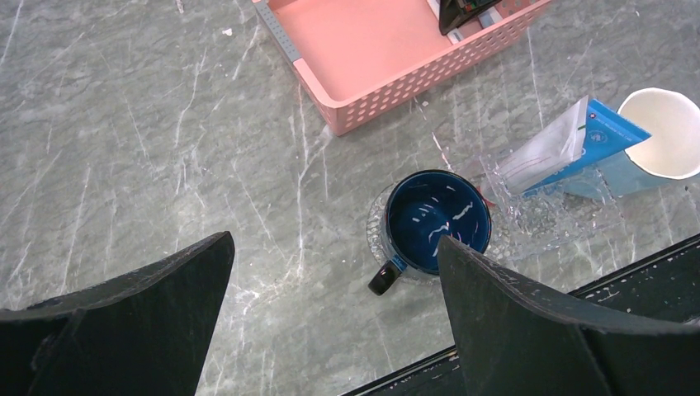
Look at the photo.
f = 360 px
> If you slide a card upward over the picture from the bottom, which of the blue toothpaste at (615,136) or the dark blue mug at (437,216) disappears later? Return JSON.
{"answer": "the blue toothpaste"}
> To make space for a caption beside the dark blue mug at (437,216), away from the white mug at (670,132), should the image be padded on the right or left edge? Return JSON.
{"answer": "left"}
> From the camera's view, which side of the gripper is the white mug at (670,132) on, left or right? Return JSON.
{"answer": "right"}
> To move the blue toothpaste at (615,136) closer to the middle of the picture, which way would it have to go, left or right? Return JSON.
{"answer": "left"}
> If someone named the wrong side of the dark blue mug at (437,216) for the blue toothpaste at (615,136) from the camera's view, which side would a correction say: left or right? Return JSON.
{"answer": "right"}
